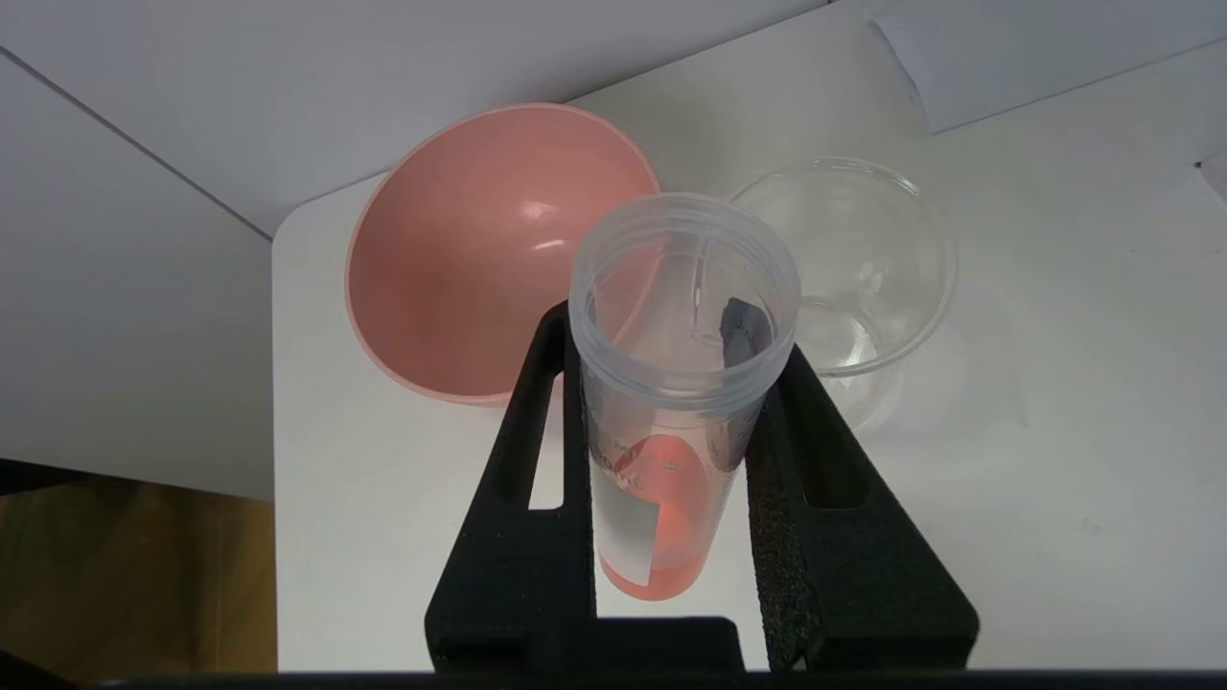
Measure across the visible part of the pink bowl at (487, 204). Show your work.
Real span ≈ 14.9 cm
Edge pixels: (385, 372), (576, 109)
Span in the image = sqrt((576 - 385)^2 + (372 - 109)^2) = 325 px
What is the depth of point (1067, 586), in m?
0.242
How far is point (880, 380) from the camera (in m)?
0.287
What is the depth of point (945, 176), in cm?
31.5
